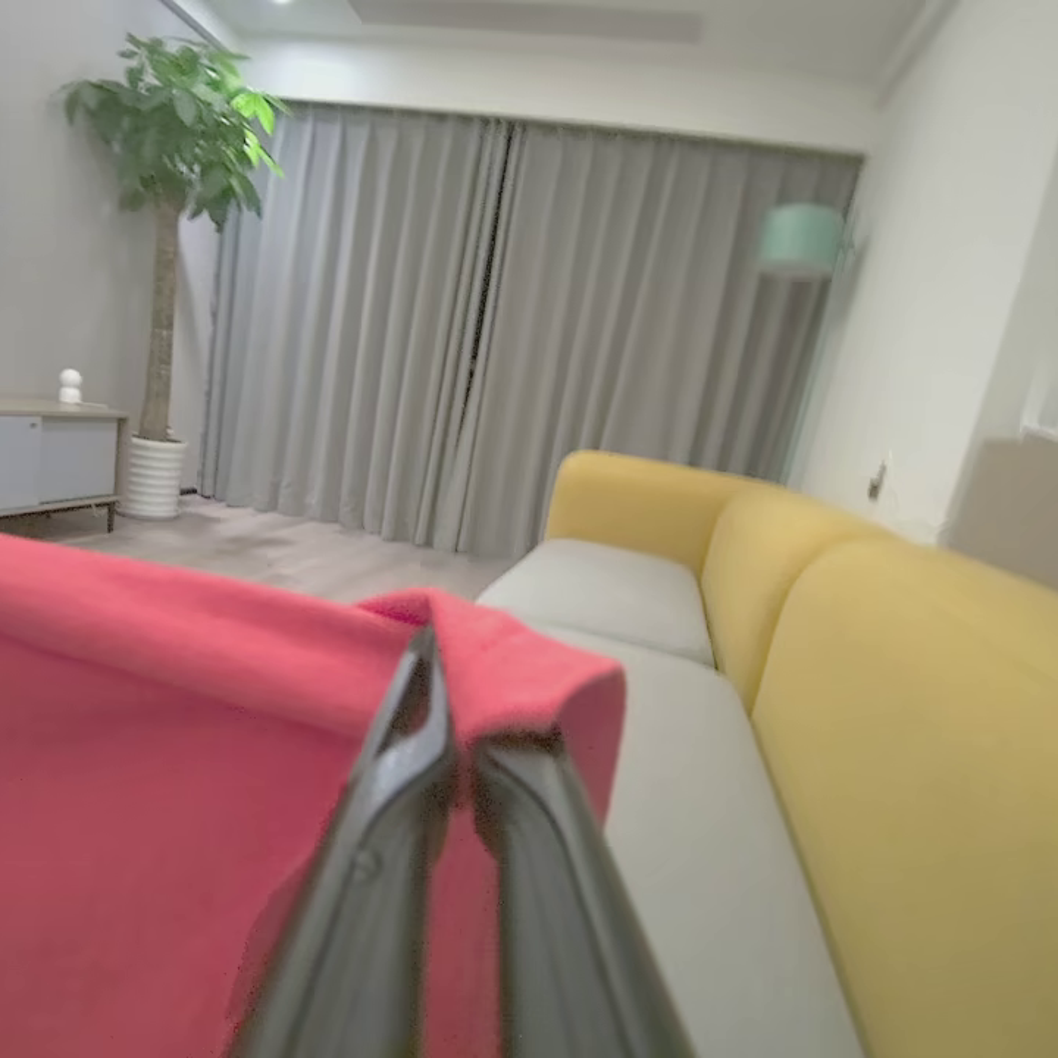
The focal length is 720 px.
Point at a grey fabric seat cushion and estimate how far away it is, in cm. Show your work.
Pixel: (603, 607)
Edges: (510, 569), (704, 617)
Size in the image = √((704 − 510)² + (617 − 569)²) = 200 px
Real size ≈ 52.4 cm
Depth = focal length × real size / size in the image = 720 × 52.4 / 200 = 188.6 cm
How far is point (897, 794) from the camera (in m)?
0.705
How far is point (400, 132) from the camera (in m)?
3.409
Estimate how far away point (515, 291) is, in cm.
343.2
